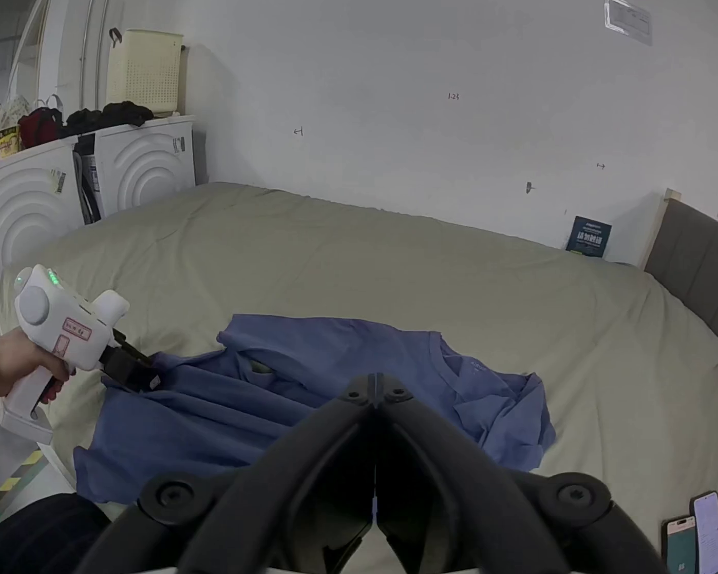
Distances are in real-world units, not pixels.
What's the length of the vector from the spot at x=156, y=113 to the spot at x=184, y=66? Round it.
About 37 cm
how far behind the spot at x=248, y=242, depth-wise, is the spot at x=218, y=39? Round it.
About 28 cm
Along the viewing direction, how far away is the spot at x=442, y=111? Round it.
About 91 cm
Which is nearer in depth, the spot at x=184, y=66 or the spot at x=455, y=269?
The spot at x=455, y=269
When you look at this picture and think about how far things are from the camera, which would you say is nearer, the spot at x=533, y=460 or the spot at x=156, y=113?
The spot at x=533, y=460
